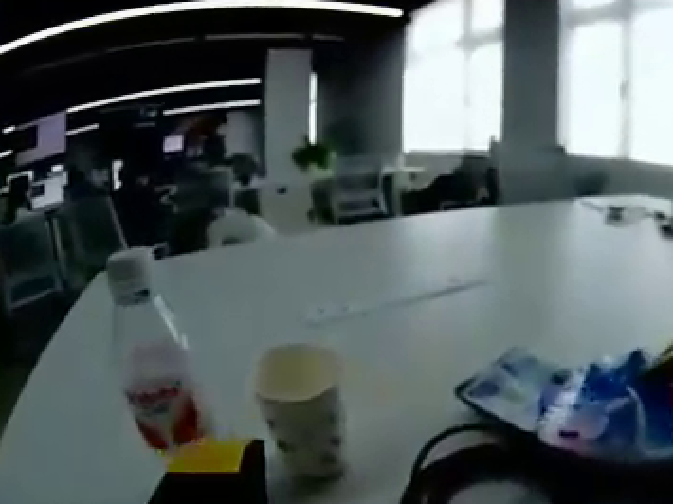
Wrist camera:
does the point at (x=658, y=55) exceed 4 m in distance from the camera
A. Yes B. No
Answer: B.
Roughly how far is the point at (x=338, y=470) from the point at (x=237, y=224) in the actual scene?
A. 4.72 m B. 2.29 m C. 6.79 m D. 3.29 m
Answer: B.
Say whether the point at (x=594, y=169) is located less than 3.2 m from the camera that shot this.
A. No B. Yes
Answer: B.
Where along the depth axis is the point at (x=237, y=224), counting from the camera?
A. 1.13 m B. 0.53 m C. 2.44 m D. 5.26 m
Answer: C.
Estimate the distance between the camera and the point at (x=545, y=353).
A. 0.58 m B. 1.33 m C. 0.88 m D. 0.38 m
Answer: D.
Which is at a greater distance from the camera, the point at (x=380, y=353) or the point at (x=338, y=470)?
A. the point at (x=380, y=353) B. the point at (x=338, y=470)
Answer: A.
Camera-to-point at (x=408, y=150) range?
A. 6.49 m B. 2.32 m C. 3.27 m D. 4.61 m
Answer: D.
